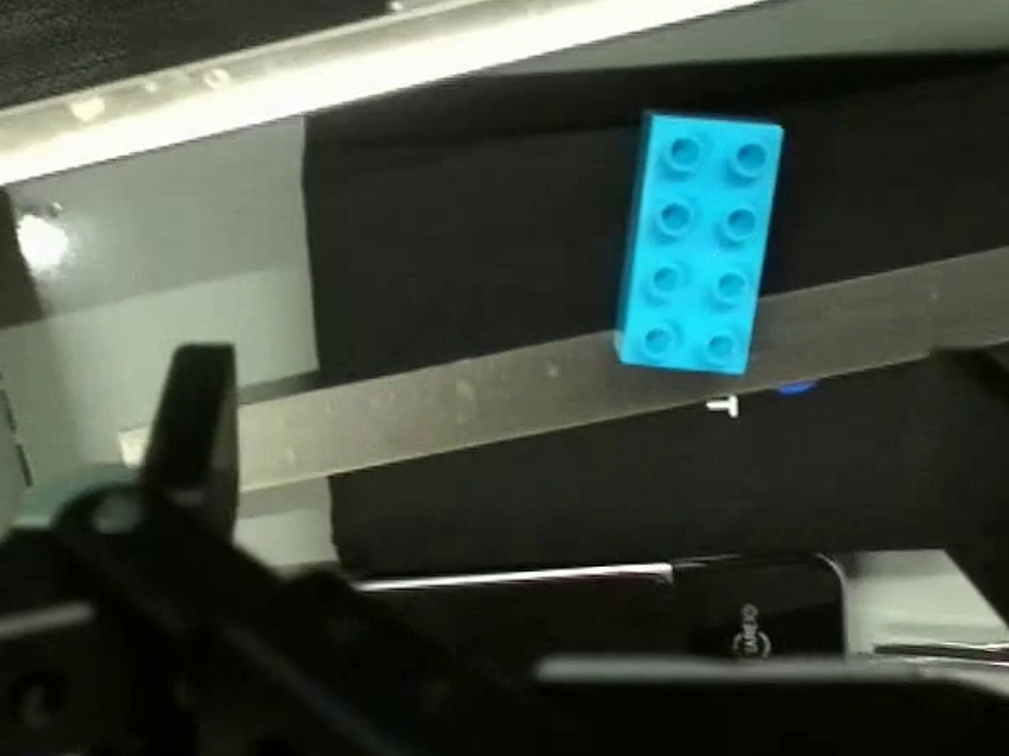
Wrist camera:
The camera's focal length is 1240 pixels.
length estimate for the light-blue studded brick located at (700, 244) - 2.6 inches
distance from camera to the light-blue studded brick located at (700, 244) - 12.5 inches
the light-blue studded brick located at (700, 244) - width - 1.4 inches
range the long metal strip located at (992, 279) to the light-blue studded brick located at (700, 244) - 3.6 inches
